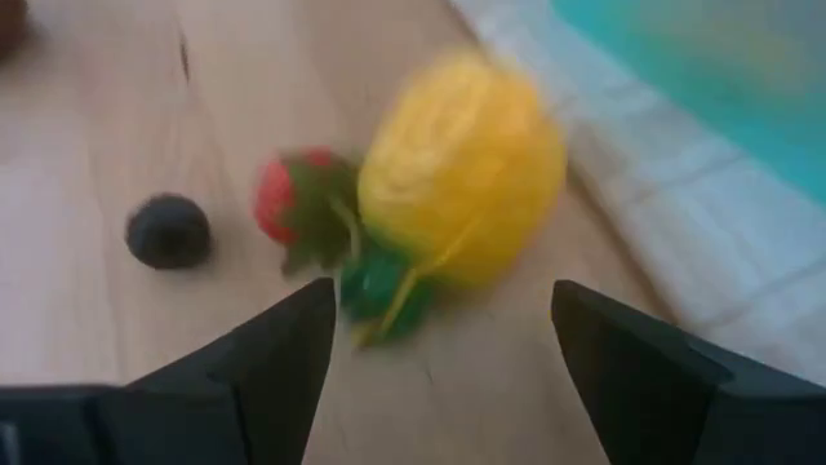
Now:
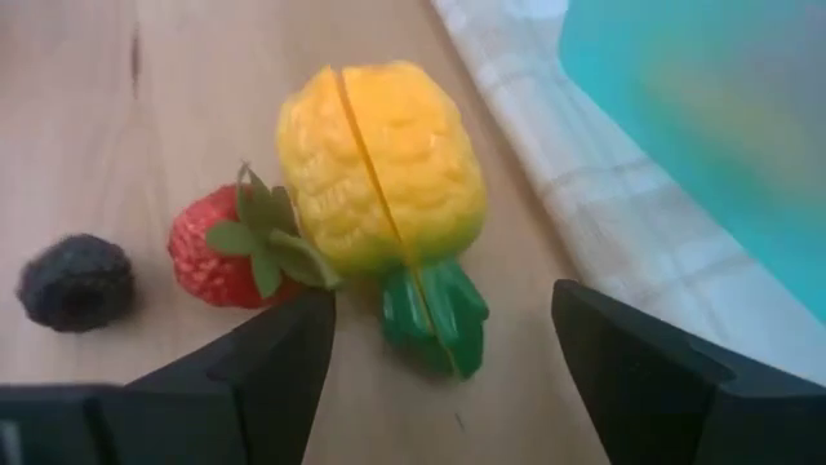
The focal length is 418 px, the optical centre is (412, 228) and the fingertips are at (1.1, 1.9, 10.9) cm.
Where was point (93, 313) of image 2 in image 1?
[182, 252]
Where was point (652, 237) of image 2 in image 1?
[645, 144]
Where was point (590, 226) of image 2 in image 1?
[586, 139]
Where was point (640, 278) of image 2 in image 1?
[636, 178]
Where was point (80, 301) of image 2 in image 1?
[172, 243]
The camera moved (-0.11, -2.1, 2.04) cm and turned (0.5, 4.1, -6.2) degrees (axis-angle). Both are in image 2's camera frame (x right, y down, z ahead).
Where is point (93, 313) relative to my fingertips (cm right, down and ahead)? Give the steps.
In image 1: (182, 252)
Lens distortion: small
With the camera's turn undone = (182, 252) rotated by (-0.5, -4.1, 6.2) degrees = (140, 229)
Disparity in y = 229 - 313 = -84 px
Pixels from centre = 229 - 228 = 1 px
Depth = (focal length * move down - pixels from centre * move ahead) / disparity = (418 * (-2.1) - 1 * 2.04) / (-84) = (-877.8 - 2.04) / (-84) = -879.84 / (-84) = 10.5 cm
Right of the camera = (x - centre x) * depth / focal length = (93 - 412) * 10.5 / 418 = -8.0 cm
Down from the camera = (y - centre y) * depth / focal length = (313 - 228) * 10.5 / 418 = 2.1 cm
Offset = (right, down, depth) - fingertips = (-8.0, 2.1, 10.5) - (1.1, 1.9, 10.9) = (-9.1, 0.2, -0.4) cm
If I closed now, would that point be between the fingertips? no
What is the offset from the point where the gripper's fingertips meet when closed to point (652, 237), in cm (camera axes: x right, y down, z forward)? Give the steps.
In image 1: (645, 144)
Lens distortion: small
With the camera's turn undone = (645, 144) rotated by (-0.5, -4.1, 6.2) degrees = (614, 174)
Disparity in y = 174 - 237 = -63 px
Pixels from centre = 174 - 228 = -54 px
Depth = (focal length * move down - pixels from centre * move ahead) / disparity = (418 * (-2.1) - (-54) * 2.04) / (-63) = (-877.8 - (-110.16)) / (-63) = -767.64 / (-63) = 12.2 cm
Right of the camera = (x - centre x) * depth / focal length = (652 - 412) * 12.2 / 418 = 7.0 cm
Down from the camera = (y - centre y) * depth / focal length = (237 - 228) * 12.2 / 418 = 0.3 cm
Offset = (right, down, depth) - fingertips = (7.0, 0.3, 12.2) - (1.1, 1.9, 10.9) = (5.9, -1.6, 1.3) cm
If I closed now, would that point be between the fingertips? no
